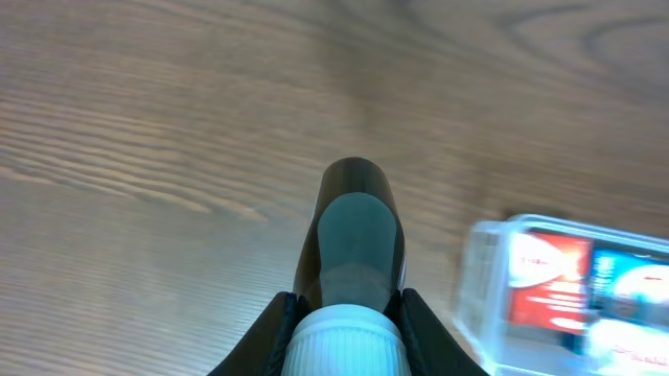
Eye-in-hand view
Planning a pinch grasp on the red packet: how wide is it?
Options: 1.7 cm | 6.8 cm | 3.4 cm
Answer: 6.8 cm
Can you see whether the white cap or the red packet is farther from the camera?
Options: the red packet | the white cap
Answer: the red packet
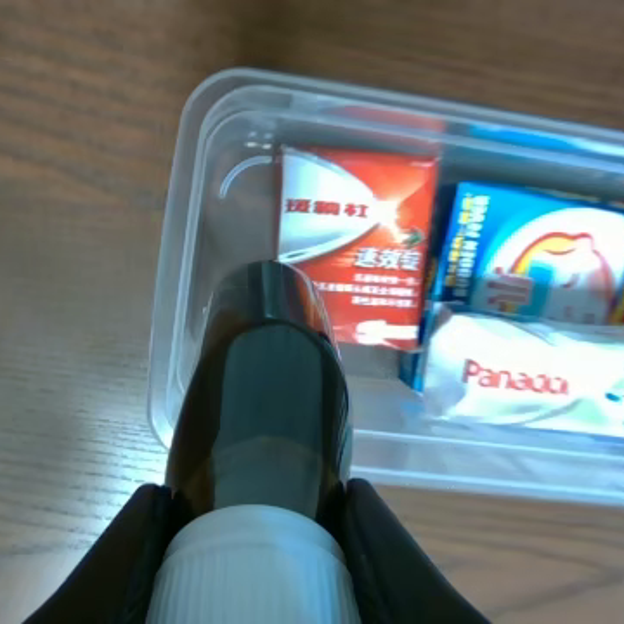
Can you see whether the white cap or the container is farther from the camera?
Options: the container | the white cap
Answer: the container
